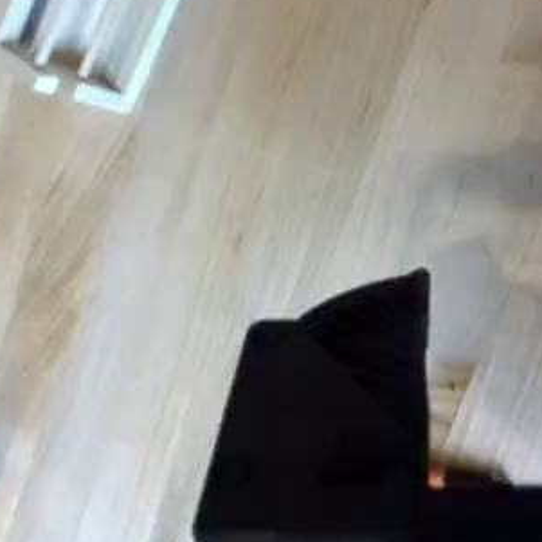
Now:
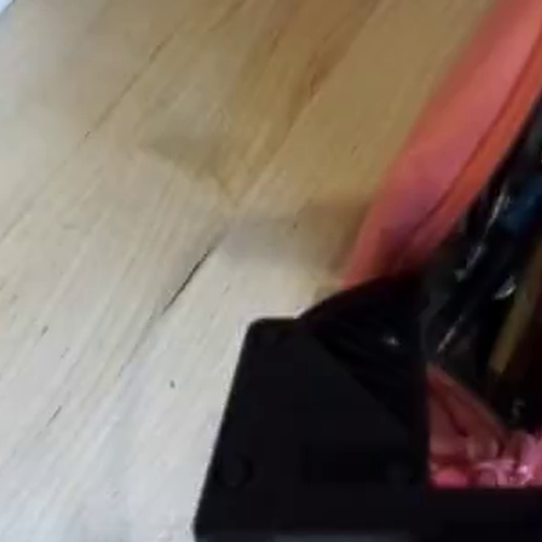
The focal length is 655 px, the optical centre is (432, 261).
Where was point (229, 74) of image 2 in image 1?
out of view
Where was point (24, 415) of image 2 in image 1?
[353, 105]
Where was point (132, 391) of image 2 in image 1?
[421, 70]
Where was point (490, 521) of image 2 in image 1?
on the gripper
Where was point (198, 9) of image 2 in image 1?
out of view
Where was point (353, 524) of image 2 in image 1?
on the gripper
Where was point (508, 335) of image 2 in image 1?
out of view
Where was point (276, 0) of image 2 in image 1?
out of view
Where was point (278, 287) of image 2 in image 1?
out of view
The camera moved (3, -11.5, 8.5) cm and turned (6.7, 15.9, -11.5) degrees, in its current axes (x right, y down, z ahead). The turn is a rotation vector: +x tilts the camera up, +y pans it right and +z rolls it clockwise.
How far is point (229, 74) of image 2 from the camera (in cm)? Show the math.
Same point in image 1: out of view, so can't triangulate
Depth ≈ 26.3 cm
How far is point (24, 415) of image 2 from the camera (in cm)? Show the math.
Same point in image 1: (353, 105)
Lens distortion: small
With the camera's turn undone = (353, 105) rotated by (-6.7, -15.9, 11.5) degrees = (190, 144)
Parallax in y = 144 − 415 = -271 px
Pixels from centre = 144 − 261 = -117 px
Depth = (focal length × move down − pixels from centre × move ahead) / parallax = (655 × (-11.5) − (-117) × 8.5) / (-271) = (-7532.5 − (-994.5)) / (-271) = -6538 / (-271) = 24.1 cm
